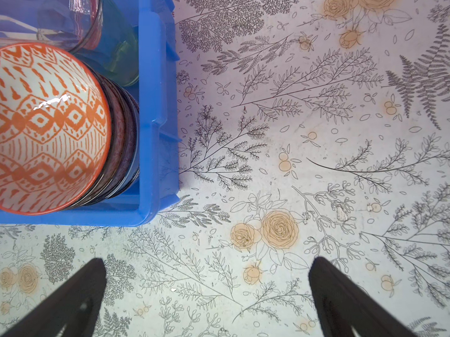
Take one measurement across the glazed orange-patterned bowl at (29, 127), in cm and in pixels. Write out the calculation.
Real size ≈ 11.7 cm
Opposite edges: (30, 43), (30, 214)
Apparent size = 214 − 43 = 171 px
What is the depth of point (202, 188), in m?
0.26
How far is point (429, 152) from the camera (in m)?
0.21
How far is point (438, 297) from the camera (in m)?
0.20
